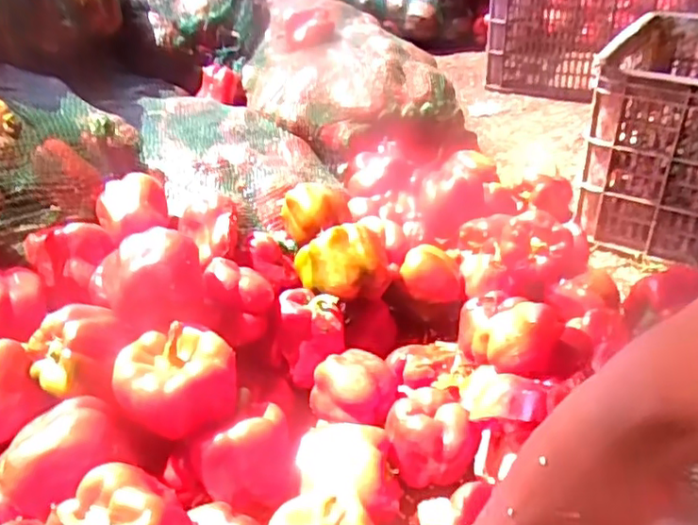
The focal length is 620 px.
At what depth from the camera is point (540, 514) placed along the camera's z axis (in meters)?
0.381

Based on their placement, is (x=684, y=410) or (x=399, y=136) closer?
(x=684, y=410)

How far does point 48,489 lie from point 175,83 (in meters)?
0.899

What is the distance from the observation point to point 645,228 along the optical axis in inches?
38.34

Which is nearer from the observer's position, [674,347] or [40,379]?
[674,347]

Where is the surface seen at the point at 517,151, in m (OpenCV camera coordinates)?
(0.366, -0.241, 1.348)

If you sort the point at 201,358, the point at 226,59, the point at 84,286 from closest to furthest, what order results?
the point at 201,358
the point at 84,286
the point at 226,59

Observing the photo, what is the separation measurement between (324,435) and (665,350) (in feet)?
1.268

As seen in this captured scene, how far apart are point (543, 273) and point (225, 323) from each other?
0.435 m

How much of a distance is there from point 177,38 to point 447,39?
986 mm

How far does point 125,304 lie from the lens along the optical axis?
619mm

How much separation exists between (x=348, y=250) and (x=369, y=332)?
12.8 cm

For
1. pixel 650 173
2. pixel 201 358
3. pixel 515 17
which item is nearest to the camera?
pixel 201 358

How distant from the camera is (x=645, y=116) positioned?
0.890 metres

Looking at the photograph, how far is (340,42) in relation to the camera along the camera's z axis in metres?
1.345

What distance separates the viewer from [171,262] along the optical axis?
1.984ft

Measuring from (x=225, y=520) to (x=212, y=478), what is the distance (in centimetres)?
4.5

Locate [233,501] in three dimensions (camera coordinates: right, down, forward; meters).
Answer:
(-0.110, 0.228, 0.591)

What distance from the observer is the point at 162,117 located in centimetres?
106.2

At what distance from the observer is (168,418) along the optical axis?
591 millimetres

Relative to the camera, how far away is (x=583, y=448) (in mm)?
358

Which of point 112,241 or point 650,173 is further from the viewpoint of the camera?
point 650,173

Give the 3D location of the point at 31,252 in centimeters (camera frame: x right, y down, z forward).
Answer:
(-37.8, -1.2, 74.0)
